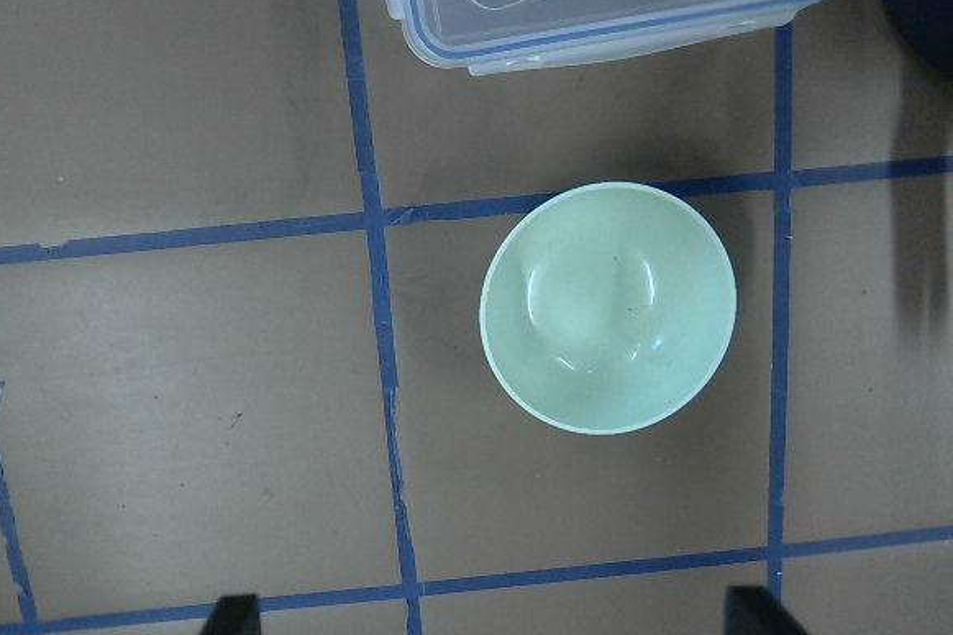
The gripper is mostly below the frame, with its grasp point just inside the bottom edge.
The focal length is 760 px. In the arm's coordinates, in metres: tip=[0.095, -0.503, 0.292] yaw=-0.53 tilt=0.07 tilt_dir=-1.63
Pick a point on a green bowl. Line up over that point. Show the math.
Green bowl: at (609, 304)
Going straight down, the gripper lands at: (436, 342)
Offset right in the image ≈ 0.102 m
Offset up in the image ≈ 0.022 m
Image right, in the arm's axes = (cos(yaw), sin(yaw)) = (cos(-0.53), sin(-0.53)) = (0.863, -0.506)
Image up, in the arm's axes = (-sin(yaw), cos(yaw)) = (0.506, 0.863)
Move = offset right × image right + offset up × image up = 0.102 × (0.863, -0.506) + 0.022 × (0.506, 0.863) = (0.099, -0.033) m
New position = tip + move = (0.095, -0.503) + (0.099, -0.033) = (0.194, -0.536) m
Distance to move = √(0.099² + (-0.033)²) = 0.104 m
Lined up before moving (within 0.02 m)? 0.104 ≥ 0.02, so no
